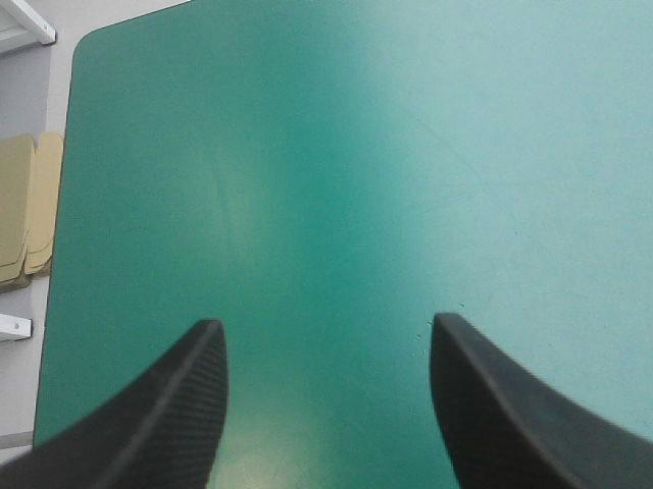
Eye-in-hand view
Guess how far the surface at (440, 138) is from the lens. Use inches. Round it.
18 in
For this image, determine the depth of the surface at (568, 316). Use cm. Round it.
37 cm
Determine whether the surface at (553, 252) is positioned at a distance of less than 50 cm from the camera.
Yes
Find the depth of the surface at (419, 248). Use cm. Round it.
42 cm
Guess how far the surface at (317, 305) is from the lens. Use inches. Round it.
17 in
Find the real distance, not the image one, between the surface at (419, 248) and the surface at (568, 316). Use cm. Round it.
12 cm
